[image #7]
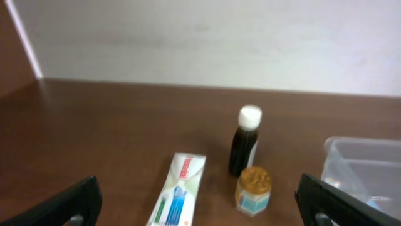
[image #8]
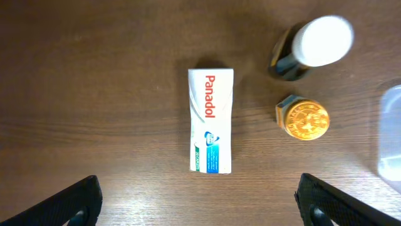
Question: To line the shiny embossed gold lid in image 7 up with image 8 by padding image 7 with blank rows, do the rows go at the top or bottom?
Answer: bottom

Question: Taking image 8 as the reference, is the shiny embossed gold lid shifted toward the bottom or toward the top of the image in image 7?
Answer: toward the bottom

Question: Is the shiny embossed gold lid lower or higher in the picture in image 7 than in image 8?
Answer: lower

